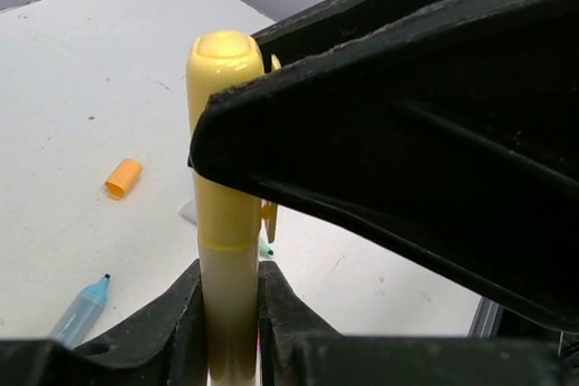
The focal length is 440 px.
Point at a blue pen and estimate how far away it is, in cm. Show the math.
Pixel: (81, 308)
Opposite edges: (72, 302), (97, 319)
Size in pixels = √((97 - 72)² + (319 - 302)²) = 30 px
Actual size ≈ 2.5 cm
Depth = focal length · actual size / size in pixels = 440 · 2.5 / 30 = 36.7 cm
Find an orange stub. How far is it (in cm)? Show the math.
Pixel: (123, 177)
Opposite edges: (109, 197), (136, 161)
Size in pixels = √((136 - 109)² + (197 - 161)²) = 45 px
Actual size ≈ 4.7 cm
Depth = focal length · actual size / size in pixels = 440 · 4.7 / 45 = 46.0 cm
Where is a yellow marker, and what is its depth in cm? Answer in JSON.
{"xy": [227, 205], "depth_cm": 8.9}
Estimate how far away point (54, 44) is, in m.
0.565
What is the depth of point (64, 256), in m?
0.401
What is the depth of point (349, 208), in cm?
8.2
